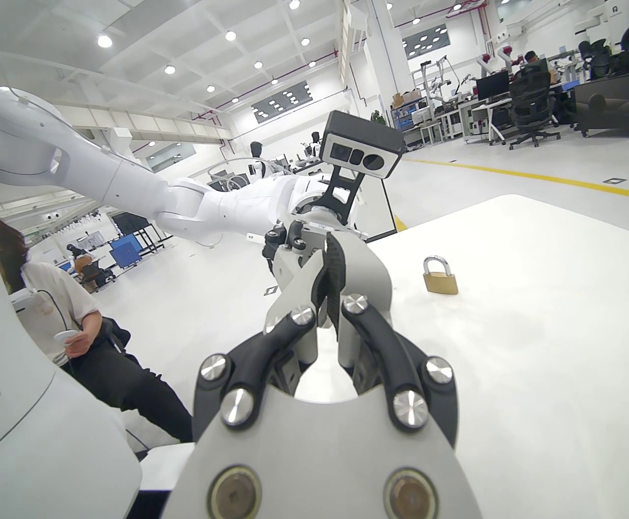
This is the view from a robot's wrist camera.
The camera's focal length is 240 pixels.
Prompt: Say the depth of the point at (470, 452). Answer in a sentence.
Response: The point at (470, 452) has a depth from the camera of 0.17 m.

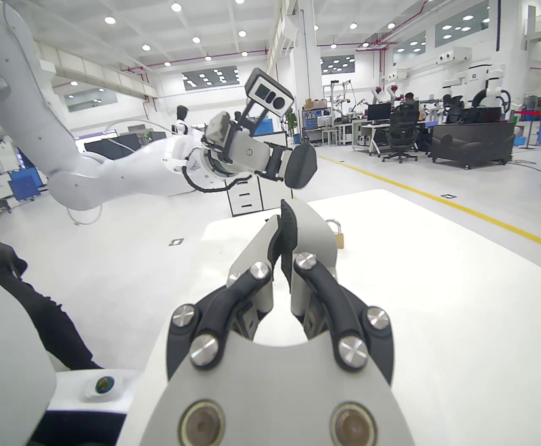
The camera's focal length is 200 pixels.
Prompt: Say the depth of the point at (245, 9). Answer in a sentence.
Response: The point at (245, 9) has a depth from the camera of 4.48 m.

